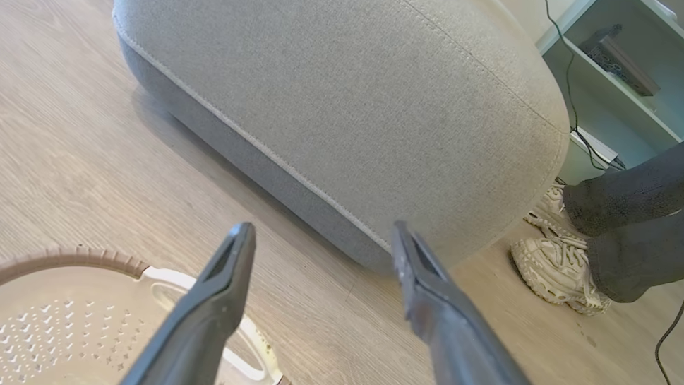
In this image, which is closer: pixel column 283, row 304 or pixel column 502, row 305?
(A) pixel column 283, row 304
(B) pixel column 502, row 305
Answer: (A)
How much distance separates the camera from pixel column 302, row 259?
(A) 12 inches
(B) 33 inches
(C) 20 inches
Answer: (C)
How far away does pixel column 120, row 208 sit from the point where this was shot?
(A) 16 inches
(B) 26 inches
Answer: (A)
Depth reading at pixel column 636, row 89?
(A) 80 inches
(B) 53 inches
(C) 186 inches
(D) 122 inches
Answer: (B)
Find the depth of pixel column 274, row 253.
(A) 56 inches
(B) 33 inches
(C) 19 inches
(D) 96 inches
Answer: (C)
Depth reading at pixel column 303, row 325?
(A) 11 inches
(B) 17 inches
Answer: (B)
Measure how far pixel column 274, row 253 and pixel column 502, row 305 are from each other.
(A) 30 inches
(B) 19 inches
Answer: (B)
